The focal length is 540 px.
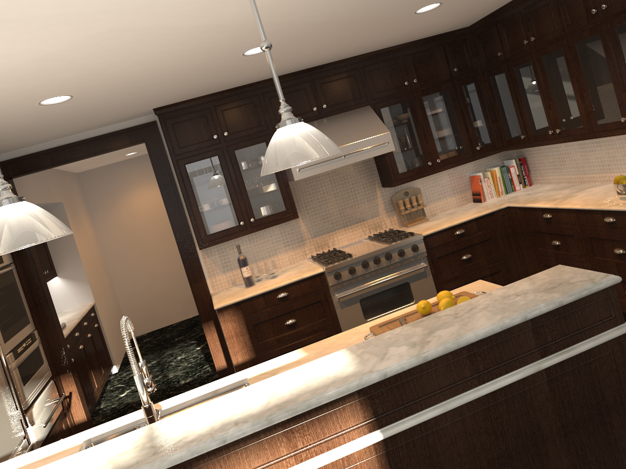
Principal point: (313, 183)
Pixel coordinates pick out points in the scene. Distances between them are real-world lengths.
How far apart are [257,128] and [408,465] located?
11.0 ft

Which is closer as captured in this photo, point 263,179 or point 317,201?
point 263,179

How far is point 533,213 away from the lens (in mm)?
4581

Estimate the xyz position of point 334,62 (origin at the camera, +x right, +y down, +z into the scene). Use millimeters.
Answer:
(196, -1093, 4871)

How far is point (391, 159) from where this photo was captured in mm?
4990

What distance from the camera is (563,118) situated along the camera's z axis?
4.35 metres

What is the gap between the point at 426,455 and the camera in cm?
181

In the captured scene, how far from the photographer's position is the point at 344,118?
4839 mm

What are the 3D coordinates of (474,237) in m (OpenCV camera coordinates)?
(1.44, 0.49, 4.83)

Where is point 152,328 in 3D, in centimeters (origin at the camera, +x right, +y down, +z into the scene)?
(-242, 220, 815)

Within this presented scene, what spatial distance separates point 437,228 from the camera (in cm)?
474

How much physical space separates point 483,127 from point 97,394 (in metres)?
4.70

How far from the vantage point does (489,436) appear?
186 centimetres

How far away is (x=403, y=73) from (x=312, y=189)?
1380 millimetres

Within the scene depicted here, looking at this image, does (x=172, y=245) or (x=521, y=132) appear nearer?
(x=521, y=132)

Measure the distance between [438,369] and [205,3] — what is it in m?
1.74

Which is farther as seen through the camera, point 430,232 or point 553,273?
point 430,232

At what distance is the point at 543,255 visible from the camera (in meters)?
4.63

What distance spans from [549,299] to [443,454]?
65cm

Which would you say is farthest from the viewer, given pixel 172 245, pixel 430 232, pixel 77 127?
pixel 172 245

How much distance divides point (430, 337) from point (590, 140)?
3394 mm

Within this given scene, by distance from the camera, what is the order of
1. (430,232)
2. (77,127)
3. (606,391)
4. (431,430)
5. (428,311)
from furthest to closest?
(430,232)
(77,127)
(428,311)
(606,391)
(431,430)

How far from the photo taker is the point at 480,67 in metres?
5.21
